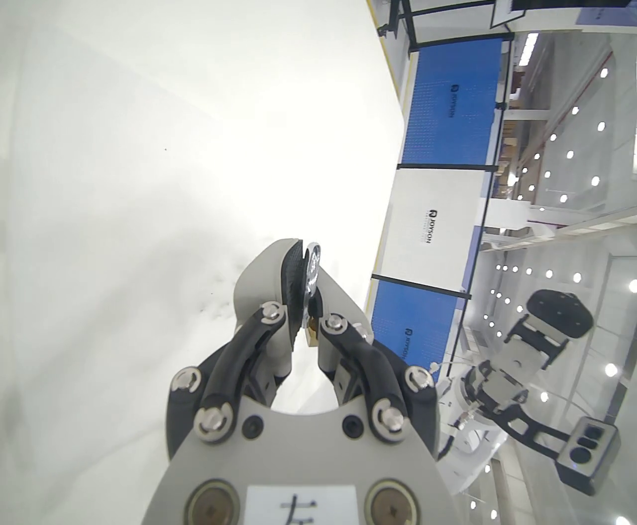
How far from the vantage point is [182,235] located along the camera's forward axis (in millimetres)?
145

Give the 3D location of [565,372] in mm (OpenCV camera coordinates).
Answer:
(4967, 2110, 4186)

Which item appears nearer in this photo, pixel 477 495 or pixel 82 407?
pixel 82 407

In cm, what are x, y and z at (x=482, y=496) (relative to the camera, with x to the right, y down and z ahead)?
(342.2, 460.6, 420.4)

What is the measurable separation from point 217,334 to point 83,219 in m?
0.12

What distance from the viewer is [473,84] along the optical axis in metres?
2.53

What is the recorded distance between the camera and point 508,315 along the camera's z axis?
5.43 meters

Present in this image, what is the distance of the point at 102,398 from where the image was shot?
0.12m

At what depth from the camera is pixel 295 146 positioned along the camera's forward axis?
0.718 feet

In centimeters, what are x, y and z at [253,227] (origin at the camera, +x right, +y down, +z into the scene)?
(-4.6, -2.9, 19.6)

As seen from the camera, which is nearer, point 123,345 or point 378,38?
point 123,345

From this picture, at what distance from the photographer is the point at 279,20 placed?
0.16m

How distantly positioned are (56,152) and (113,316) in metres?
0.08

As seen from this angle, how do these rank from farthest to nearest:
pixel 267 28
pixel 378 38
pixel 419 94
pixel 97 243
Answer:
pixel 419 94, pixel 378 38, pixel 267 28, pixel 97 243

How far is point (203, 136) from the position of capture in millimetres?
140

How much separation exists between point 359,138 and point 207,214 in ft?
0.90

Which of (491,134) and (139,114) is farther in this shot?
(491,134)

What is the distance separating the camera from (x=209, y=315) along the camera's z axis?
0.18m

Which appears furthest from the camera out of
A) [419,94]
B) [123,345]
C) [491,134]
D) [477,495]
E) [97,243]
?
[477,495]

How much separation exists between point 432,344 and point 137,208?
3366mm

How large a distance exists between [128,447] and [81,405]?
5.3 cm

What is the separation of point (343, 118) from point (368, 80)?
0.310 feet

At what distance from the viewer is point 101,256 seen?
4.36 inches
